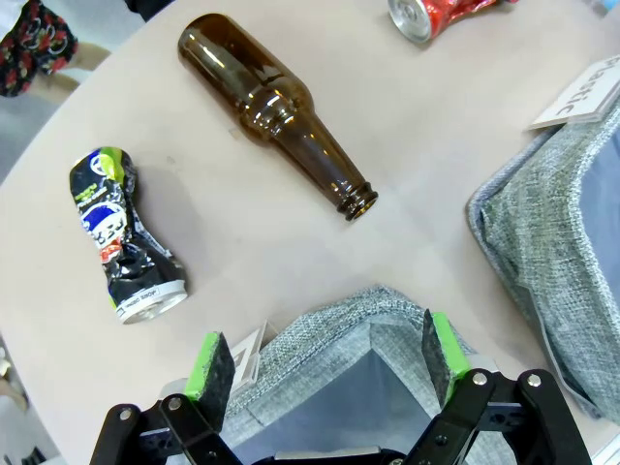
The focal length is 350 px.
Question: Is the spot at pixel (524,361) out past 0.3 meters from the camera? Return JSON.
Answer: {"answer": false}

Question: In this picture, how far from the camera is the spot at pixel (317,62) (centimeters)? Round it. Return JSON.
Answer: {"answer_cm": 26}

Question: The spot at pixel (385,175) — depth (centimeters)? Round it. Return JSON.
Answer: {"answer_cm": 24}

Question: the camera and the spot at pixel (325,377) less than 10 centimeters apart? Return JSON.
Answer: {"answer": false}

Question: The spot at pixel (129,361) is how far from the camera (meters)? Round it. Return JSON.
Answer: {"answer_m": 0.26}

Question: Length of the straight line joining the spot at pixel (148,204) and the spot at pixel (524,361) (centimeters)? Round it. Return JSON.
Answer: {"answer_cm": 32}

